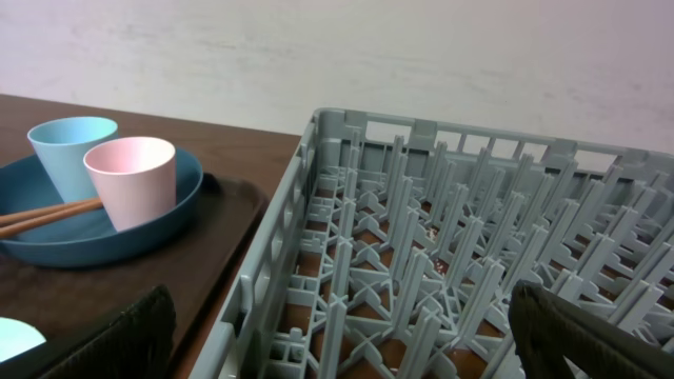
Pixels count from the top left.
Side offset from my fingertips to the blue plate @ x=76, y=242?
Left by 0.205 m.
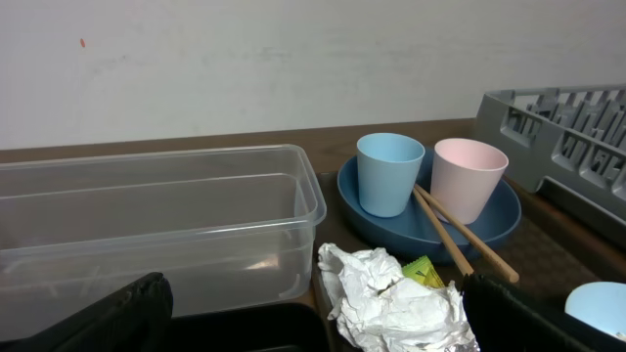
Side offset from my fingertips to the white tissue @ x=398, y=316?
Right by 0.062 m.
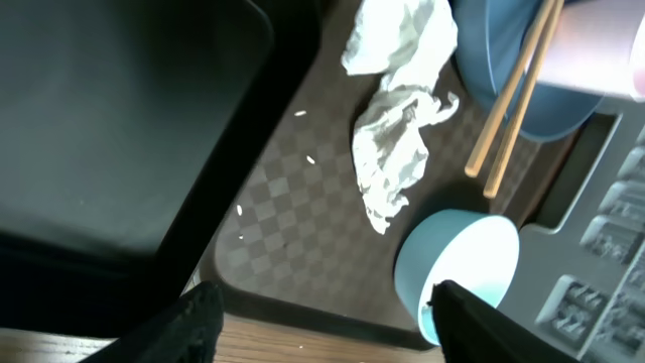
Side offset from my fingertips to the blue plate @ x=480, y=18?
Right by 0.096 m.
